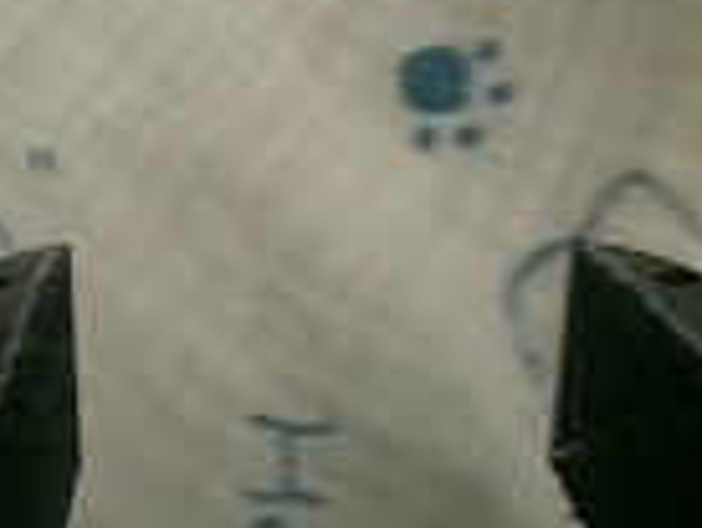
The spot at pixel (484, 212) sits fourteen centimetres from the camera.
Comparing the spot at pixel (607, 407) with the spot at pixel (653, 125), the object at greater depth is the spot at pixel (653, 125).
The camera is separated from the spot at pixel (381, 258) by fourteen centimetres.
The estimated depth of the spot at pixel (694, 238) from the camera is fourteen centimetres.
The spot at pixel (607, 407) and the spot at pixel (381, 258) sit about five centimetres from each other.
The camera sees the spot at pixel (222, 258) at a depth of thirteen centimetres.
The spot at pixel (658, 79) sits fifteen centimetres from the camera.
